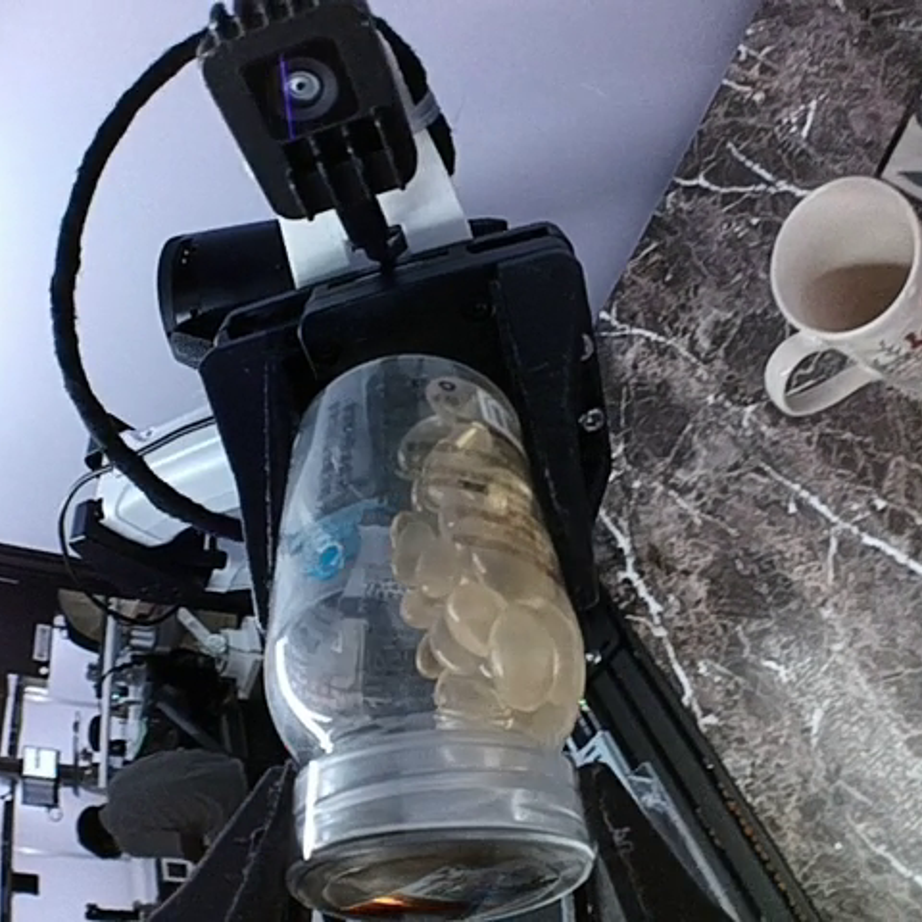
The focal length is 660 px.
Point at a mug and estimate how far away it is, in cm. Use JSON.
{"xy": [861, 279], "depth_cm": 32.5}
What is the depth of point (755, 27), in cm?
50.1
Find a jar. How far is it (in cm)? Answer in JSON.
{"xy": [425, 654], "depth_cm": 8.2}
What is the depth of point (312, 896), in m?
0.07
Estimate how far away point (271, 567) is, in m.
0.12
